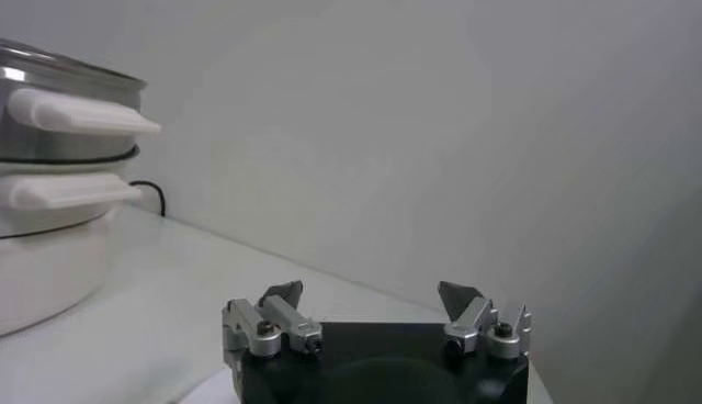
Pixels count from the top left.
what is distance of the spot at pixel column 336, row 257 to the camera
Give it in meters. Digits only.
0.593
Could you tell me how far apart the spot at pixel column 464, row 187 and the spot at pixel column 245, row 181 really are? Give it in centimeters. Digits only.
35.1
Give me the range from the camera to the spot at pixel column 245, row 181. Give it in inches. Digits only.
23.8
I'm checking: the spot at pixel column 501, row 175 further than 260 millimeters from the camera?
Yes.
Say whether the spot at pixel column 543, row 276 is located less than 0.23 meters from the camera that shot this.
No.
